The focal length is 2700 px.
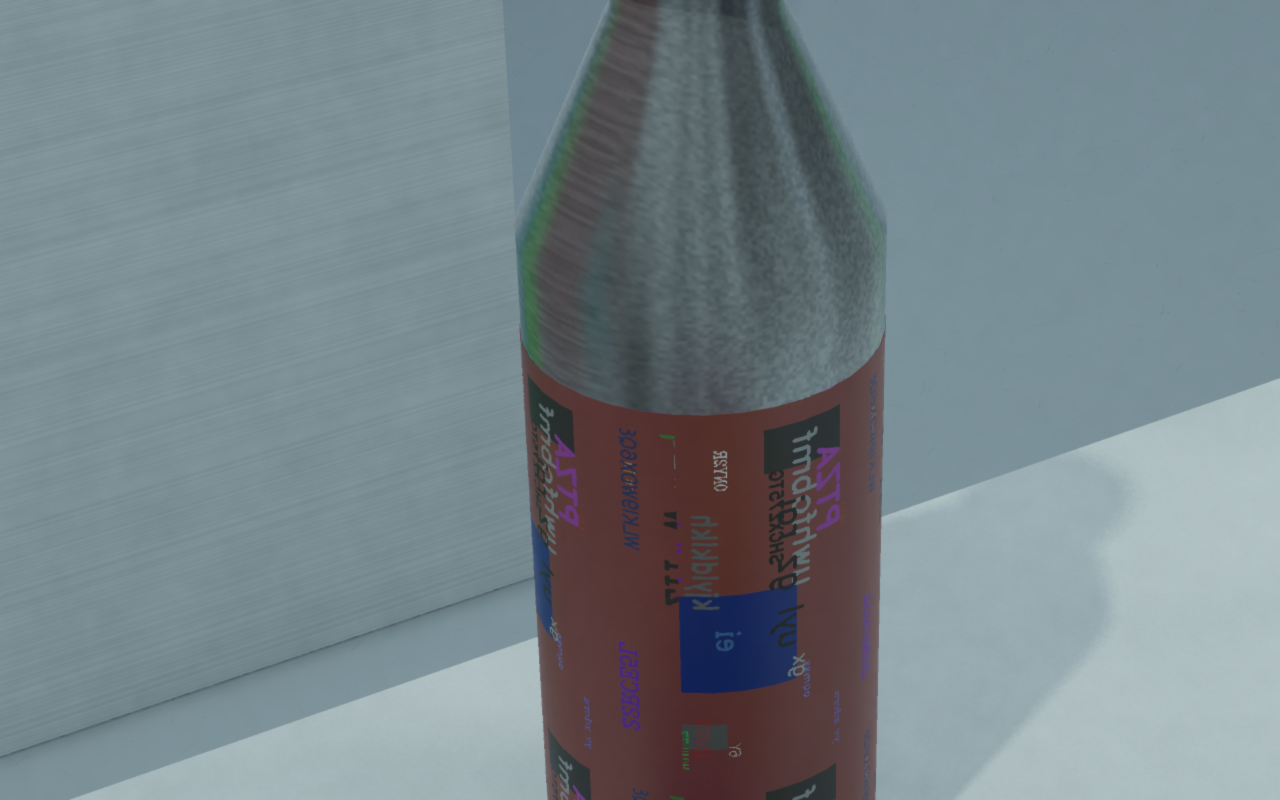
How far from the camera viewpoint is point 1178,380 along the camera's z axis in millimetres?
2020

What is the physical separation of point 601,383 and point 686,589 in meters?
0.037

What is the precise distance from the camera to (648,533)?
418 mm

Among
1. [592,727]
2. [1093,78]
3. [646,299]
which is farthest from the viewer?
[1093,78]

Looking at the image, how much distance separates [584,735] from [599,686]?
1.3 cm

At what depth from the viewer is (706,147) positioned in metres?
0.393

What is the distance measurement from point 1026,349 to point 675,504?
1.678 metres

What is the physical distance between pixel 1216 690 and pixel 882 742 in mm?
67

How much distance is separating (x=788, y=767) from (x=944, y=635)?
105mm

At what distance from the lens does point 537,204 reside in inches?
16.17

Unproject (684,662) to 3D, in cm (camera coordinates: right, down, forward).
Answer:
(0.7, 4.2, 42.9)

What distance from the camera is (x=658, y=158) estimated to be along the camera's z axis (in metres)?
0.394

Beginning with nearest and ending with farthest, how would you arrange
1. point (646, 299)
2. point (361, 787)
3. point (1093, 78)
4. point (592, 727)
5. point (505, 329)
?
point (646, 299) → point (592, 727) → point (361, 787) → point (505, 329) → point (1093, 78)

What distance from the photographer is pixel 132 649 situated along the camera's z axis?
168.0 centimetres

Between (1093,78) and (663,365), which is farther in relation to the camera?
(1093,78)

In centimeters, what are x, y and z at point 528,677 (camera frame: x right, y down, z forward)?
(-2.2, 5.5, 53.3)

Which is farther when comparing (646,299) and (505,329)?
(505,329)

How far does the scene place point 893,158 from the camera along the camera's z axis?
2.356m

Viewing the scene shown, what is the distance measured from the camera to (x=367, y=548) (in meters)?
1.736

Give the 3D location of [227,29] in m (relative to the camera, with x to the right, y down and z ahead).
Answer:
(-0.232, -0.209, 1.523)

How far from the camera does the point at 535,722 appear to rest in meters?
0.521

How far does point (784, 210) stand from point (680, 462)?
0.139 ft

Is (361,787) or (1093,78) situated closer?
(361,787)
